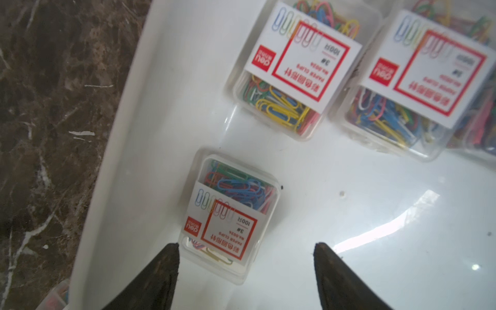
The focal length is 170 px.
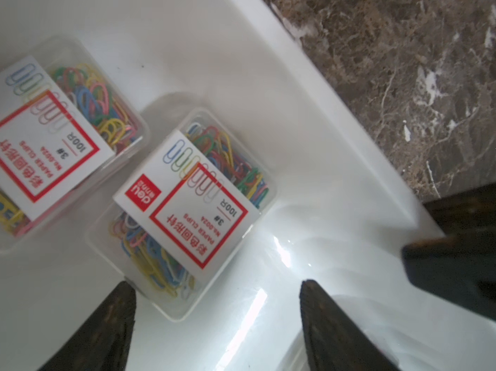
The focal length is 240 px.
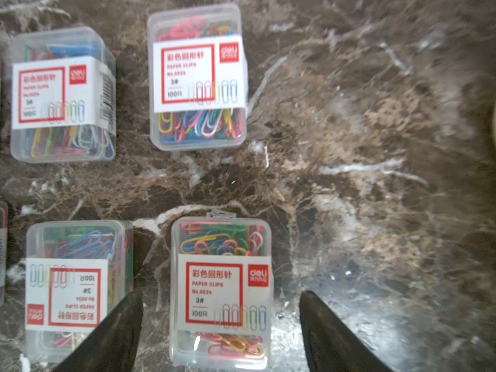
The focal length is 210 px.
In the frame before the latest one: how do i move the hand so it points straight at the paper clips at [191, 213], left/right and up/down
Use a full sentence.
For the TCP to aim directly at the paper clips at [191, 213], the required in-plane correction is 1.0 cm to the left and 2.7 cm up.
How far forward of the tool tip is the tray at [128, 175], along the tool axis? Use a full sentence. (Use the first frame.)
The forward distance from the fingertips along the approach axis to the tray at [128, 175] is 6.2 cm.
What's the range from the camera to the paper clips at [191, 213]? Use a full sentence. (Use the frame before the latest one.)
The paper clips at [191, 213] have a depth from the camera of 9.5 cm.
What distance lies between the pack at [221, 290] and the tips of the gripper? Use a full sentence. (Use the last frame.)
The gap from the gripper tips to the pack at [221, 290] is around 0.9 cm.
